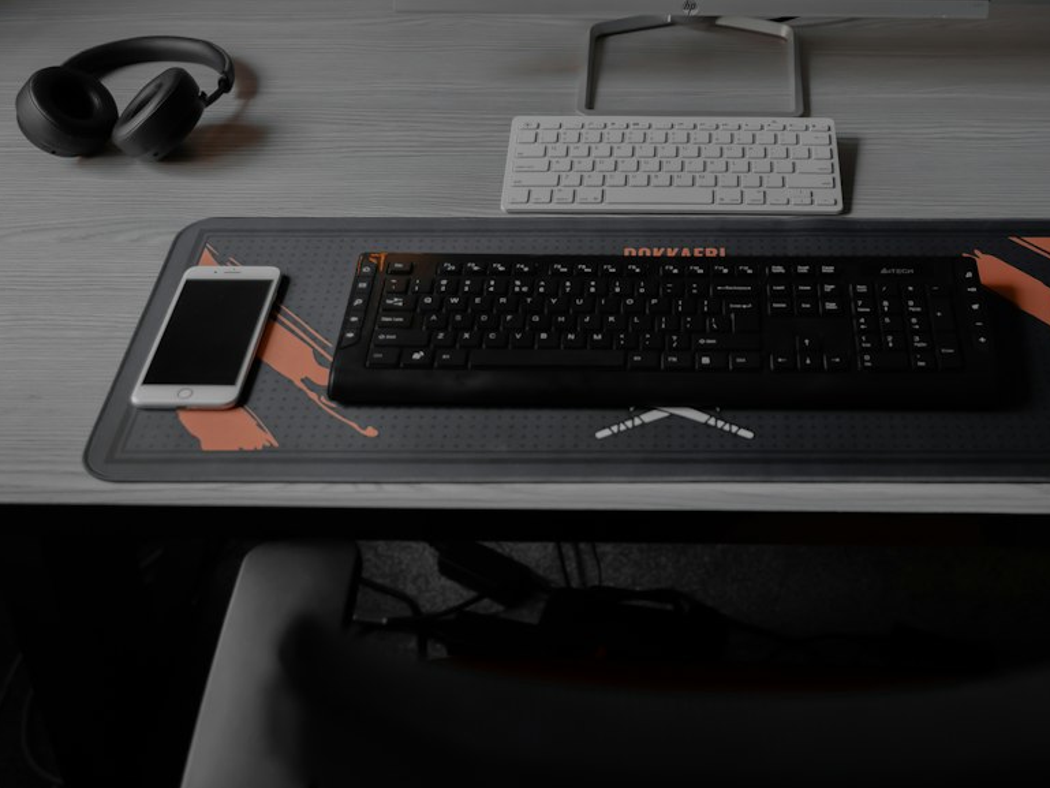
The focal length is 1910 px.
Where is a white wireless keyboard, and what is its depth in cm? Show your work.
Location: (671, 165)
Opposite edges: (507, 161), (839, 170)
Size in the image = √((839 - 507)² + (170 - 161)²) = 332 px
Actual size ≈ 27.1 cm
Depth = focal length · actual size / size in the image = 1910 · 27.1 / 332 = 155.9 cm
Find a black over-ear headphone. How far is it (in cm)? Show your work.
Location: (93, 109)
Opposite edges: (19, 120), (235, 73)
Size in the image = √((235 - 19)² + (120 - 73)²) = 221 px
Actual size ≈ 18.1 cm
Depth = focal length · actual size / size in the image = 1910 · 18.1 / 221 = 156.4 cm
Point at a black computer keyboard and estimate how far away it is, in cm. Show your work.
Location: (667, 331)
Opposite edges: (342, 331), (991, 331)
Size in the image = 991 - 342 = 649 px
Actual size ≈ 47.4 cm
Depth = focal length · actual size / size in the image = 1910 · 47.4 / 649 = 139.5 cm
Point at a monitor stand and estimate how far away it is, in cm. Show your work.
Location: (692, 23)
Opposite edges: (589, 47), (799, 48)
Size in the image = √((799 - 589)² + (48 - 47)²) = 210 px
Actual size ≈ 19.1 cm
Depth = focal length · actual size / size in the image = 1910 · 19.1 / 210 = 173.7 cm
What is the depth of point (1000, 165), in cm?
158.9
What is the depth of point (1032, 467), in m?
1.317
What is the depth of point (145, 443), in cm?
134.0
